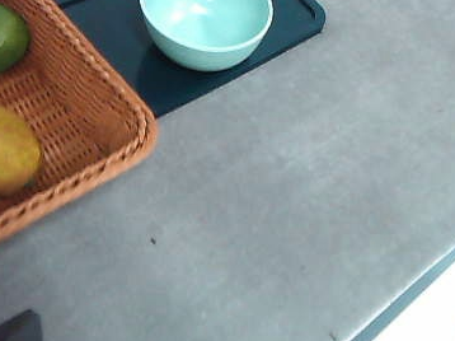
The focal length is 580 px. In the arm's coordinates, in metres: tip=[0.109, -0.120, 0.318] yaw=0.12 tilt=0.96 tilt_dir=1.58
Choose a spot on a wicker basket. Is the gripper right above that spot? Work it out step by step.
Wicker basket: pixel (97, 120)
Spot straight below the gripper: below the picture
Offset right in the picture ≈ -0.092 m
Offset up in the picture ≈ 0.259 m
Picture right, in the arm's axes = (cos(yaw), sin(yaw)) = (cos(0.12), sin(0.12)) = (0.993, 0.120)
Picture up, in the arm's axes = (-sin(yaw), cos(yaw)) = (-0.120, 0.993)
Move = offset right × picture right + offset up × picture up = -0.092 × (0.993, 0.120) + 0.259 × (-0.120, 0.993) = (-0.122, 0.246) m
Target = tip + move = (0.109, -0.120) + (-0.122, 0.246) = (-0.013, 0.126) m
Distance to move = √((-0.122)² + 0.246²) = 0.275 m
Lined up (within 0.02 m)? 0.275 ≥ 0.02, so no
